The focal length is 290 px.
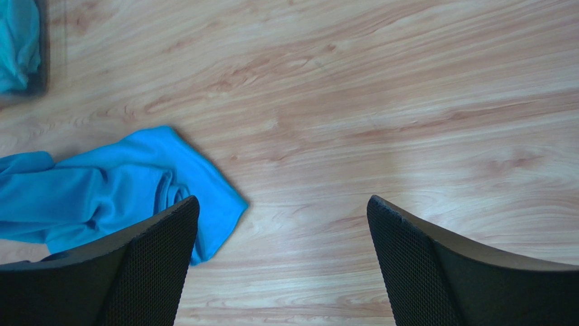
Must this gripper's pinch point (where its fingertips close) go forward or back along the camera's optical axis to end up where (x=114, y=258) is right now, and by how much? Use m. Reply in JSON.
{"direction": "back", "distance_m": 0.075}

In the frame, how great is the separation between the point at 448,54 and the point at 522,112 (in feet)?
0.296

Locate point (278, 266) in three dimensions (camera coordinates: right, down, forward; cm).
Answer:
(-0.9, 12.8, 35.7)

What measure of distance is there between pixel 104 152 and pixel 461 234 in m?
0.483

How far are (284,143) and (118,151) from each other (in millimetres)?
262

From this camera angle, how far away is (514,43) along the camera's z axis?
0.284 m

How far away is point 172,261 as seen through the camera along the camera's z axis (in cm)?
11.0

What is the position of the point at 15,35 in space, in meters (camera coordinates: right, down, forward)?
(-0.451, -0.211, 0.483)

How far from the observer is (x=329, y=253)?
33.7 cm

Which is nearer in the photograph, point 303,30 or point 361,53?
point 361,53

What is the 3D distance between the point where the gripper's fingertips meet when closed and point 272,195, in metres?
0.216

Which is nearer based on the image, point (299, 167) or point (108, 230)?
point (299, 167)

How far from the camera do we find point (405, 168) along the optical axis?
1.027ft

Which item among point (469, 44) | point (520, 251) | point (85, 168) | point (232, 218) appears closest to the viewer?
point (520, 251)

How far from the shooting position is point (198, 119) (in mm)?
406

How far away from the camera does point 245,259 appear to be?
1.222 feet

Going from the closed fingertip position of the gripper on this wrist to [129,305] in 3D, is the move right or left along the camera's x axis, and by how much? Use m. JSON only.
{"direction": "left", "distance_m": 0.044}

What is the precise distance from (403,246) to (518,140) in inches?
10.33

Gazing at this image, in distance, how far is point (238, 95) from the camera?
38.6cm

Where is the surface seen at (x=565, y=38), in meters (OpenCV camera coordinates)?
(0.261, -0.115, 0.271)

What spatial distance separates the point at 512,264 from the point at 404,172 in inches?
10.53

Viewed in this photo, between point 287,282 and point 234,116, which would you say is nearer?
point 287,282

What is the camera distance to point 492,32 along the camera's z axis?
0.955 ft

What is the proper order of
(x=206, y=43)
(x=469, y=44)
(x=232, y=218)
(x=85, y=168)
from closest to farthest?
(x=469, y=44)
(x=232, y=218)
(x=206, y=43)
(x=85, y=168)

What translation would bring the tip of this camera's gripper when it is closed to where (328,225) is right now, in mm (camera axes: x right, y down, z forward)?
(50, 56, 189)

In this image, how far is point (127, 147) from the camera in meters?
0.434

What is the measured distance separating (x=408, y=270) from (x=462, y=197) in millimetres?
240
